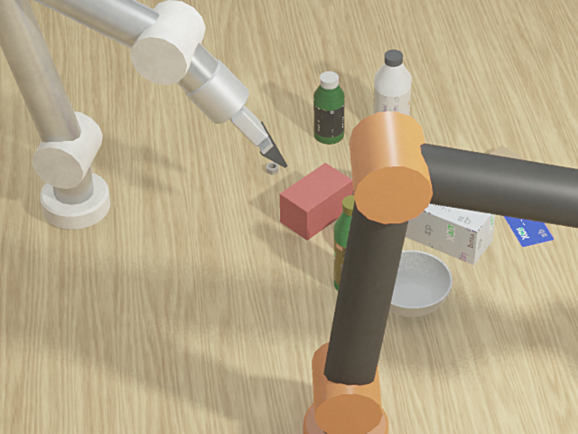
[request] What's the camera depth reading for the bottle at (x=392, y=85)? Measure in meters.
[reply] 2.49
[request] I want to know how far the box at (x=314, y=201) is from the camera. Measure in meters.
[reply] 2.36
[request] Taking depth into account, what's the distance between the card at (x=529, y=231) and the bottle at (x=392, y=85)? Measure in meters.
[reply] 0.33
